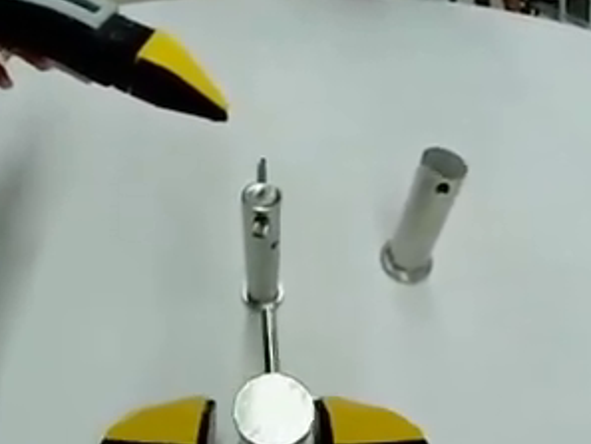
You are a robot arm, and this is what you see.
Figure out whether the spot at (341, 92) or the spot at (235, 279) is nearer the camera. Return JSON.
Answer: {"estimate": "spot at (235, 279)"}
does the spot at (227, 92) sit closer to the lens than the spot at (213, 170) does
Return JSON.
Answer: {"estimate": false}
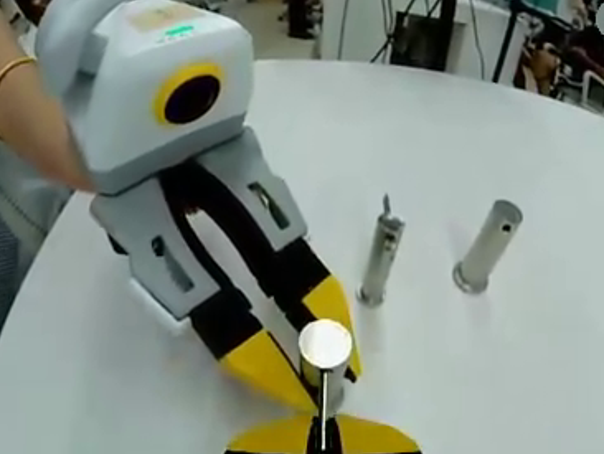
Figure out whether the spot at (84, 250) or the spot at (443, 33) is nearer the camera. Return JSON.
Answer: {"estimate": "spot at (84, 250)"}
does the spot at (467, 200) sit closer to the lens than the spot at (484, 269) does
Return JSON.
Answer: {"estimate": false}
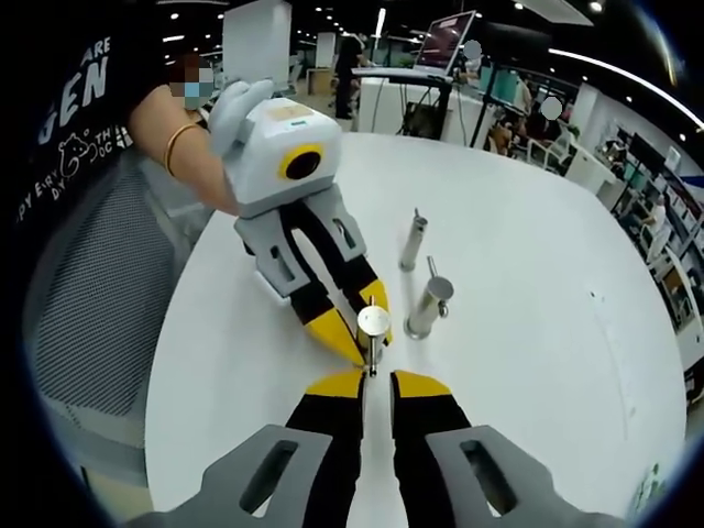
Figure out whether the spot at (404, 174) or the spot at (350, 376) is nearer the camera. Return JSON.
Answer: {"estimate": "spot at (350, 376)"}
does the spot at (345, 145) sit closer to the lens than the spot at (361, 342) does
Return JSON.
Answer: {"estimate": false}
